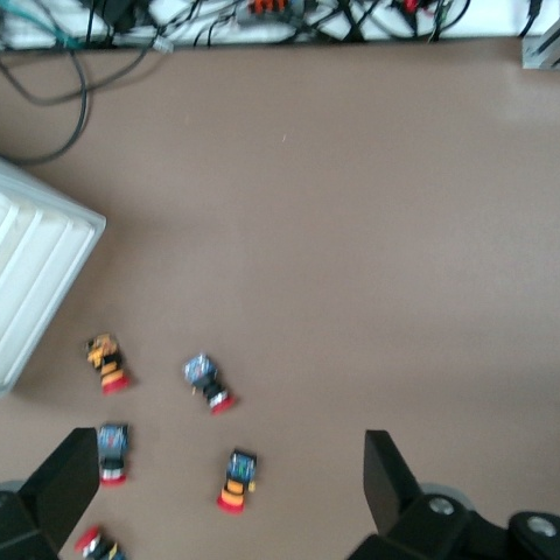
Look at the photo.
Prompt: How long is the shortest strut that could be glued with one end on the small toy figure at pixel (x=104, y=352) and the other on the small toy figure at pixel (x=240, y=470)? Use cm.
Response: about 17 centimetres

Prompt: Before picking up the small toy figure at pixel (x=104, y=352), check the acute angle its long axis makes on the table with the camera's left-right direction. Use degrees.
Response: about 67°

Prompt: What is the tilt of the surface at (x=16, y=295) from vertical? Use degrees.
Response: about 3°

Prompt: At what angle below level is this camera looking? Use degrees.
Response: about 89°

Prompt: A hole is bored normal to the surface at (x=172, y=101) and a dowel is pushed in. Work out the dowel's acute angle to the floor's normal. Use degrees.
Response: about 0°

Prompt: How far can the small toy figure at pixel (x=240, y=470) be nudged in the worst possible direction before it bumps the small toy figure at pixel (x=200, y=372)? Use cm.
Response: about 5 centimetres

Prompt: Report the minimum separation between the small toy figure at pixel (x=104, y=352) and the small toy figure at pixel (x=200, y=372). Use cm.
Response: about 8 centimetres

